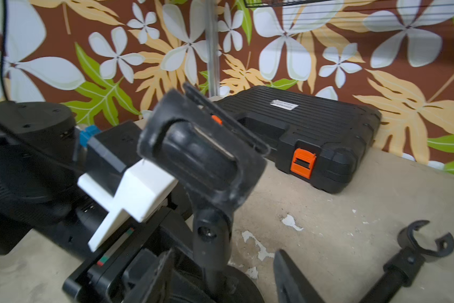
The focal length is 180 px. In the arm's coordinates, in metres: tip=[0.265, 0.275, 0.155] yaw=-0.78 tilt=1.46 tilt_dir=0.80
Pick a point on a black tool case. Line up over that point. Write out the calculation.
Black tool case: at (318, 134)
Going straight down, the gripper lands at: (222, 261)
Gap right in the picture ≈ 0.177 m
Gap up in the picture ≈ 0.254 m
Picture right, in the arm's axes = (cos(yaw), sin(yaw)) = (cos(-0.78), sin(-0.78)) = (0.711, -0.703)
Picture up, in the arm's axes = (-sin(yaw), cos(yaw)) = (0.703, 0.711)
Move = gap right · picture right + gap up · picture up = 0.177 · (0.711, -0.703) + 0.254 · (0.703, 0.711) = (0.304, 0.056) m
New position = tip + move = (0.265, 0.275) + (0.304, 0.056) = (0.569, 0.331) m
Length of the move = √(0.304² + 0.056²) = 0.309 m
Lined up to begin with (within 0.02 m)? 0.309 ≥ 0.02, so no
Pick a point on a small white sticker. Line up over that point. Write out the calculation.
Small white sticker: at (279, 103)
Going straight down, the gripper lands at: (222, 261)
Gap right in the picture ≈ 0.147 m
Gap up in the picture ≈ 0.421 m
Picture right, in the arm's axes = (cos(yaw), sin(yaw)) = (cos(-0.78), sin(-0.78)) = (0.711, -0.703)
Picture up, in the arm's axes = (-sin(yaw), cos(yaw)) = (0.703, 0.711)
Move = gap right · picture right + gap up · picture up = 0.147 · (0.711, -0.703) + 0.421 · (0.703, 0.711) = (0.400, 0.196) m
New position = tip + move = (0.265, 0.275) + (0.400, 0.196) = (0.665, 0.471) m
Length of the move = √(0.400² + 0.196²) = 0.445 m
Lined up to begin with (within 0.02 m)? 0.445 ≥ 0.02, so no
